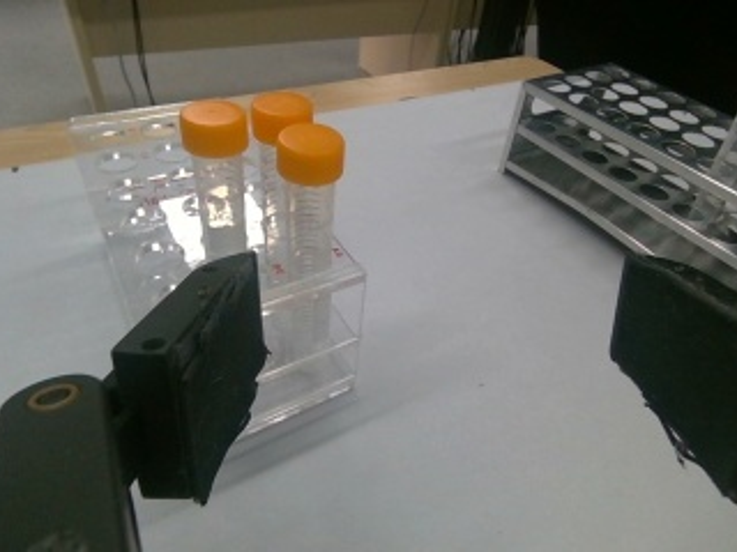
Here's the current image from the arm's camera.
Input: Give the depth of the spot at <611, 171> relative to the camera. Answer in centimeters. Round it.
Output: 32
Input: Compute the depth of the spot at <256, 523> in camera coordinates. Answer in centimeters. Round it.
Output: 19
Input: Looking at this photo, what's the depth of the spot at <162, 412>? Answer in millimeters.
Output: 67
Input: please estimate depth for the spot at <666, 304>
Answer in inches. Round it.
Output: 3
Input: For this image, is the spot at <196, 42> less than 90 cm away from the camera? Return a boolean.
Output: False
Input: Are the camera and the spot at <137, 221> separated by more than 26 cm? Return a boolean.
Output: False
